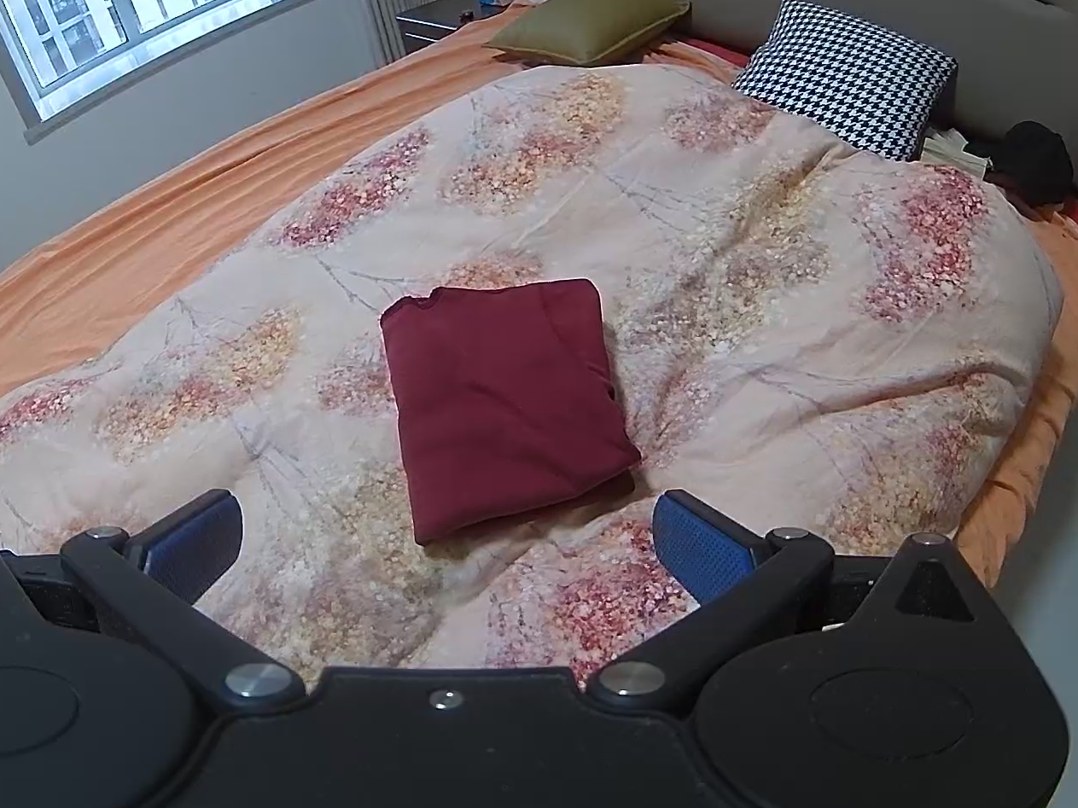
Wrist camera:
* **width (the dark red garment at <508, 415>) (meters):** 0.203
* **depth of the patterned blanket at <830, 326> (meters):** 0.550
